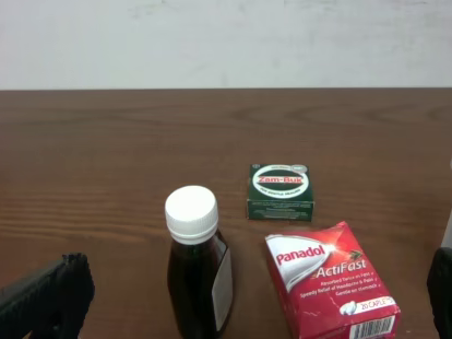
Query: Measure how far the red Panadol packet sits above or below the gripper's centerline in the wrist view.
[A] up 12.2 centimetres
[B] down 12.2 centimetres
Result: B
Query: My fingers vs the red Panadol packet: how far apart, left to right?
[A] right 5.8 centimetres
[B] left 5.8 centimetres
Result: A
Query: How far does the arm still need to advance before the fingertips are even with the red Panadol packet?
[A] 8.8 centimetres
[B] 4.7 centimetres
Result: A
